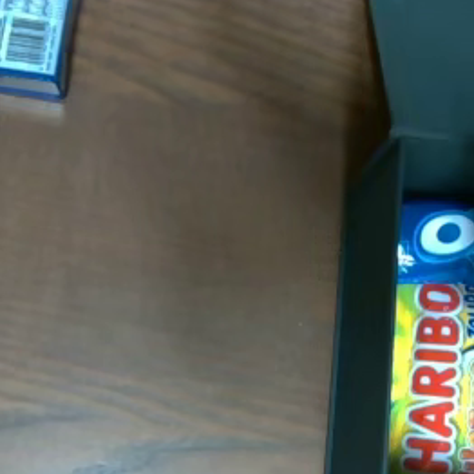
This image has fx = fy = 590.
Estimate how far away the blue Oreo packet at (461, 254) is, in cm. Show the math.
Physical span ≈ 4.2 cm
Opposite edges: (460, 284), (464, 204)
Span in pixels = sqrt((464 - 460)^2 + (284 - 204)^2) = 80 px
Distance from the camera = focal length * physical span / span in pixels = 590 * 4.2 / 80 = 31.0 cm
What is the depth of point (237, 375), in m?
0.325
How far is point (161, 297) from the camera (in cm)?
32.5
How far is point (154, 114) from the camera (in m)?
0.337
